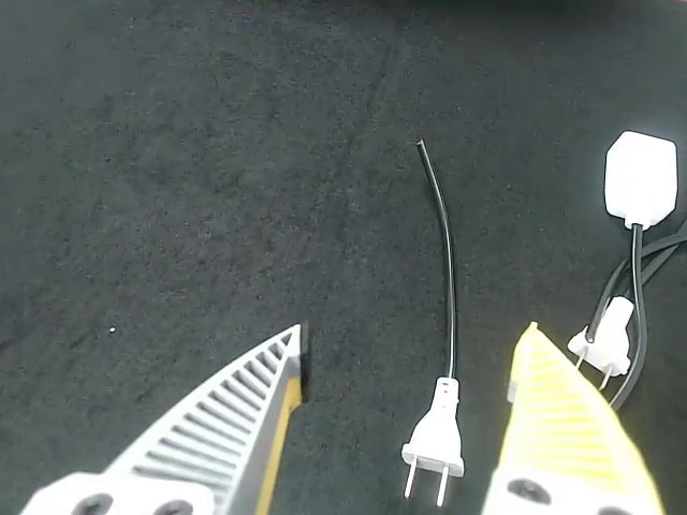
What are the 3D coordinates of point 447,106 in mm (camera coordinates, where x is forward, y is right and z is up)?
(283, 67, 85)

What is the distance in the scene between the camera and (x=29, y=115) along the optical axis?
26.6cm

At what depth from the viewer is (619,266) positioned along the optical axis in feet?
0.80

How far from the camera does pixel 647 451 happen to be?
0.21m

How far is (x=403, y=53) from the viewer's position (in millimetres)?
299

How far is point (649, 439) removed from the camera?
0.21 meters

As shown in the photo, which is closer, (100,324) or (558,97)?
(100,324)

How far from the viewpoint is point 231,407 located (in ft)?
0.32

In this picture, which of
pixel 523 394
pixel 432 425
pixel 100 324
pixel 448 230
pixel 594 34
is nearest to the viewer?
pixel 523 394

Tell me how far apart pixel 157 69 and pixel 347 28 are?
118 mm

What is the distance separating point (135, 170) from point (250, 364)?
0.18m

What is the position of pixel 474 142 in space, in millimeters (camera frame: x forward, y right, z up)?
(274, 80, 62)

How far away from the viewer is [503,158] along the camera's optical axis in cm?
27.0

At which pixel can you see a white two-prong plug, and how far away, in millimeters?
[435, 438], 194 millimeters

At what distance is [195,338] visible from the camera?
0.720ft

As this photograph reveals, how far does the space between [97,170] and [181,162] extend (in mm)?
43

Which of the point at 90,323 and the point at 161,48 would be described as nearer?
the point at 90,323
